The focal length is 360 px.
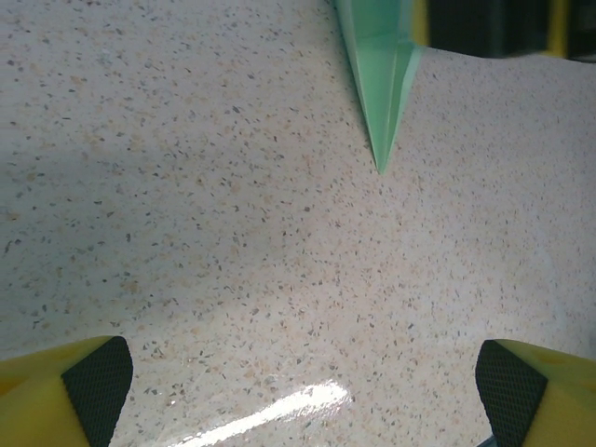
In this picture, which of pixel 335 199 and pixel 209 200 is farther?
pixel 335 199

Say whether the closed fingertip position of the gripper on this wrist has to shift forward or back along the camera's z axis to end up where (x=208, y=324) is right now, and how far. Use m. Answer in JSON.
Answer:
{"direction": "forward", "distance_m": 0.097}

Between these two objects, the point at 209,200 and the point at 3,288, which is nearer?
the point at 3,288

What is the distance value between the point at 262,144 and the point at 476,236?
197 millimetres

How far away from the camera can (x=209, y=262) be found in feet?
0.644

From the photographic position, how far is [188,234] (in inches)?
7.62

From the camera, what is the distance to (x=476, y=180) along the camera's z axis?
31.4 cm

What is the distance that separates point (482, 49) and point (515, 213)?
0.225 metres

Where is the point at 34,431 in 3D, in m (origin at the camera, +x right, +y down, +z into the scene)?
(-0.045, 0.036, 0.062)

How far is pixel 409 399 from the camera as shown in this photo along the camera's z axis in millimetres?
242

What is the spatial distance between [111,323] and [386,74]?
233 millimetres

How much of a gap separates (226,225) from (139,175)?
0.052 m

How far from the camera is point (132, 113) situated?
191mm

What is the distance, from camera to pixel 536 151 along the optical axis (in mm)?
368

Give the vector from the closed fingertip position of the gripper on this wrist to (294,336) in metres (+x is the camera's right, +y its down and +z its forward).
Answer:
(-0.003, 0.032, 0.119)

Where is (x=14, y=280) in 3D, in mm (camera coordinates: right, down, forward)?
(-123, 25, 156)

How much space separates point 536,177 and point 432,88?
151 mm

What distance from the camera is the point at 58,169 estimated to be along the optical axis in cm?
17.1

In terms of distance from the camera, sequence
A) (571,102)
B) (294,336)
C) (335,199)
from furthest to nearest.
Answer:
1. (571,102)
2. (335,199)
3. (294,336)

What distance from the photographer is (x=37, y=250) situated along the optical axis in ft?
0.530

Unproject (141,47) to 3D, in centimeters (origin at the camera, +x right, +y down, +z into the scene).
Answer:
(-8.7, -9.7, 19.9)

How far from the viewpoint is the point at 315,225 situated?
0.231m

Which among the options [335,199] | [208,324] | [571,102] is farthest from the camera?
[571,102]

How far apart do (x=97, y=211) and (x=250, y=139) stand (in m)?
0.094

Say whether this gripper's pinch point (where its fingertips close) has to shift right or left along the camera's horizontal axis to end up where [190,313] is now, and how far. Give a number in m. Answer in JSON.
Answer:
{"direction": "left", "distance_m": 0.057}

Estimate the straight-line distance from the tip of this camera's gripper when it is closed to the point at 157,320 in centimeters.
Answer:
11.3

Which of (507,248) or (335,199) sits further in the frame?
(507,248)
